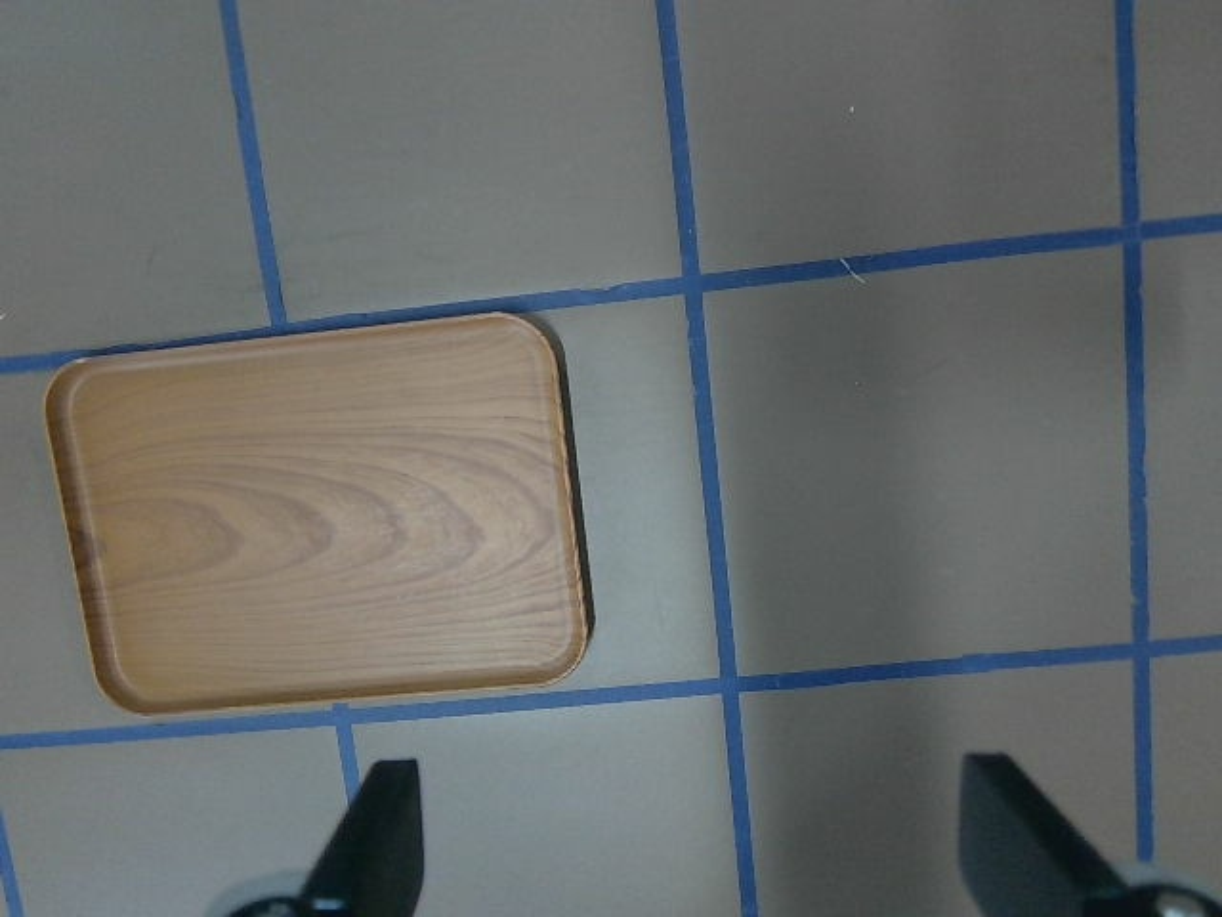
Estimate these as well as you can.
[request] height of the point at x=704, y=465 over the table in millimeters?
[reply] 0
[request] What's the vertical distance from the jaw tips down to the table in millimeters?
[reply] 365
